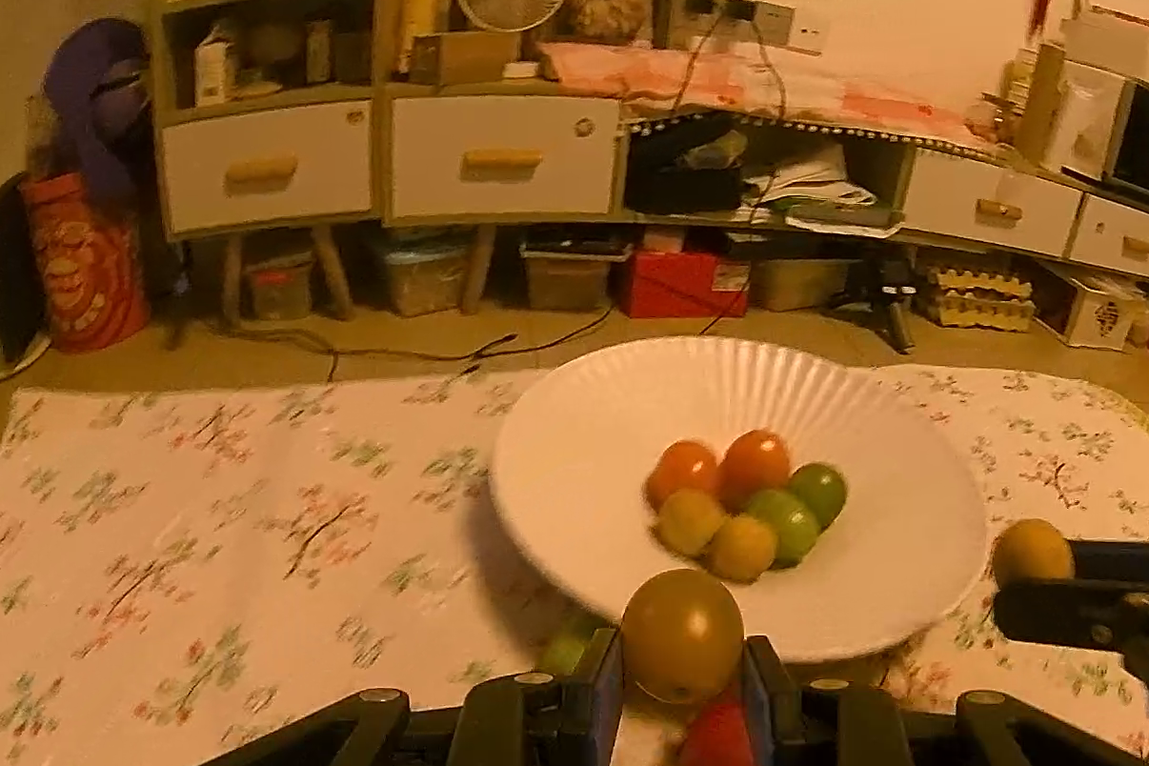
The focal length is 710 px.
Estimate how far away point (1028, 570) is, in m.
0.179
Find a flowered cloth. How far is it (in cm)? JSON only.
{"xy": [178, 522], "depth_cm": 26.7}
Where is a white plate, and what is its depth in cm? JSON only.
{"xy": [892, 444], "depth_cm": 33.7}
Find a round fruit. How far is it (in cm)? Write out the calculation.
Pixel: (682, 634)
Endpoints: (675, 571), (693, 712)
Size in the image = √((693 - 675)² + (712 - 571)²) = 142 px
Real size ≈ 3.0 cm
Distance from the camera = focal length · real size / size in the image = 710 · 3.0 / 142 = 15.0 cm
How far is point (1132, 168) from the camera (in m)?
1.238
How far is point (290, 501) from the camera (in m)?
0.288
